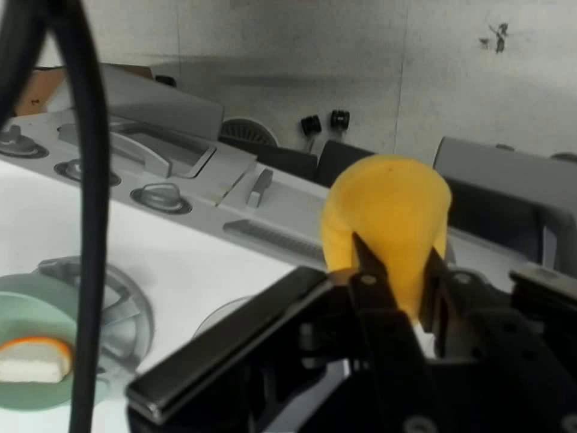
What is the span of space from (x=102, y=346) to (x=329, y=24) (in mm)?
1002

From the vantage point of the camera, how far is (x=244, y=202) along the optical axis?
520mm

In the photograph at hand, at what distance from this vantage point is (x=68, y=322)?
34.8cm

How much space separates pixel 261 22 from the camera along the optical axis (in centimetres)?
116.4

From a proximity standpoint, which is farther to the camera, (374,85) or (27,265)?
(374,85)

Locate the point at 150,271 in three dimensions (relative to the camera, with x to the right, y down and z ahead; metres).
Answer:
(-0.124, 0.050, 0.408)

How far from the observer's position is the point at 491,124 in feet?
3.906

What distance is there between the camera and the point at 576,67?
3.693ft

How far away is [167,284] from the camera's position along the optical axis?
411 millimetres

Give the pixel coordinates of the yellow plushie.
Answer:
(386, 192)

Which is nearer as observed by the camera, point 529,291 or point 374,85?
point 529,291

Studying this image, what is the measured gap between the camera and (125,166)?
49.1 cm

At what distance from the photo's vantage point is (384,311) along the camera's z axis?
10.4cm

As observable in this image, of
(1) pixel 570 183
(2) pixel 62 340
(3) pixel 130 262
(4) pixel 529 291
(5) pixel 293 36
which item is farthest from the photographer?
(5) pixel 293 36

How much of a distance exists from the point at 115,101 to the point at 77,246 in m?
0.276

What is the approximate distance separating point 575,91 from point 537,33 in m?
0.190

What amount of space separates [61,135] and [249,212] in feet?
0.725

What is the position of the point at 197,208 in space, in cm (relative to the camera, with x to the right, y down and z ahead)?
(-9.1, -0.8, 45.1)
